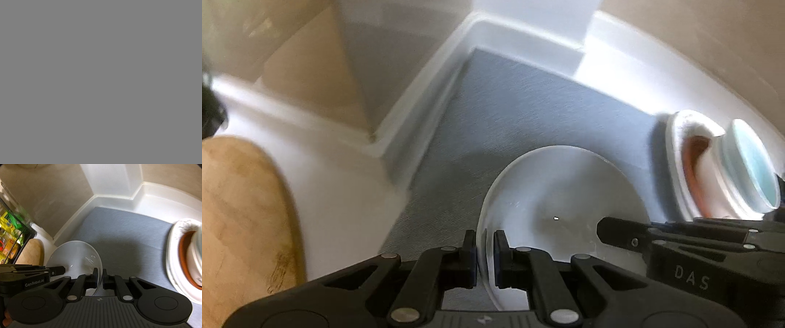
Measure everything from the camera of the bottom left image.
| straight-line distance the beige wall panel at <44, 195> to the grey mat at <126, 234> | 0.243 m |
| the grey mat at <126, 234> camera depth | 0.246 m |
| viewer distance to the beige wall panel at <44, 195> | 0.181 m |
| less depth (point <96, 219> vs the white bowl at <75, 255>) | the white bowl at <75, 255> |
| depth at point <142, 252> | 0.209 m |
